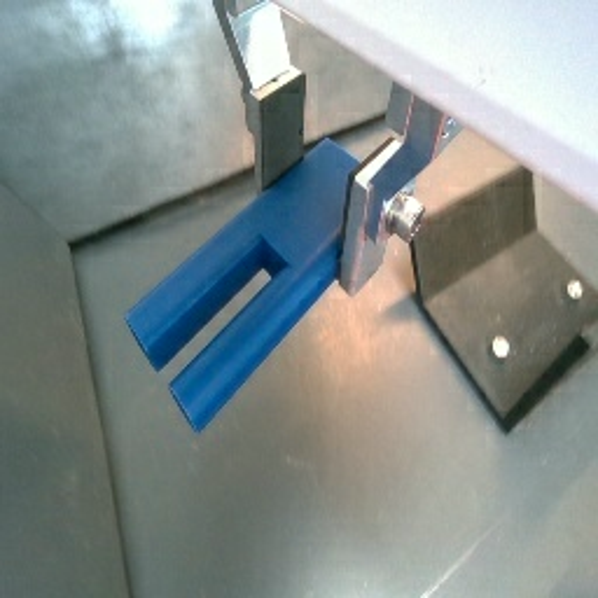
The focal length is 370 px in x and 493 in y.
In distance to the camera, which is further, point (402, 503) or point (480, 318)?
point (480, 318)

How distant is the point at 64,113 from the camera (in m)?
0.252

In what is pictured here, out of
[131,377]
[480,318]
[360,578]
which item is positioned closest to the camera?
[360,578]

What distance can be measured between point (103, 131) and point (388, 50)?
0.251 meters

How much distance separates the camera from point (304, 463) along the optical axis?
203 millimetres

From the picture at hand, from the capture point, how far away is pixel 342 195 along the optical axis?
0.515 feet

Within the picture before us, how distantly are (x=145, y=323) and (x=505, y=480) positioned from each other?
198 mm

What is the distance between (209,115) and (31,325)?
0.168 m

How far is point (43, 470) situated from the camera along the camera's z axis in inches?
6.52

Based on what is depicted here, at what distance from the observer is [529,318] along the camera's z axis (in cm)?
24.4

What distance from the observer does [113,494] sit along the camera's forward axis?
0.191 metres

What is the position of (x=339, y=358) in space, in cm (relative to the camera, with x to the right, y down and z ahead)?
(3.1, 2.7, 23.4)

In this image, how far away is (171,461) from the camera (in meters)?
0.201

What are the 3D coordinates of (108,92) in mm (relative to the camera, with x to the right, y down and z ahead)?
(-132, -113, 261)

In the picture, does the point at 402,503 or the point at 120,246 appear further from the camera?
the point at 120,246

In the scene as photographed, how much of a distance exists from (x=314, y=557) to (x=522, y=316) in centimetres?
18.1

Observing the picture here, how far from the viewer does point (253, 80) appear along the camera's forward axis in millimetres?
137

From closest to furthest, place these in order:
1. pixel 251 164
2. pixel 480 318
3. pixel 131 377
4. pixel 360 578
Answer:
pixel 360 578 → pixel 131 377 → pixel 480 318 → pixel 251 164

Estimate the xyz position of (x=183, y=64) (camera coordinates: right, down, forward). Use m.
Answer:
(-0.083, -0.137, 0.279)

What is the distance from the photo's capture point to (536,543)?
7.40 inches

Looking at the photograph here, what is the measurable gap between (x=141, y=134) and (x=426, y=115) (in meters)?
0.229

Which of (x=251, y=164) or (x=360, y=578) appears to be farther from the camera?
(x=251, y=164)

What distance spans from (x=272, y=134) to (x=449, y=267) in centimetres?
16.1
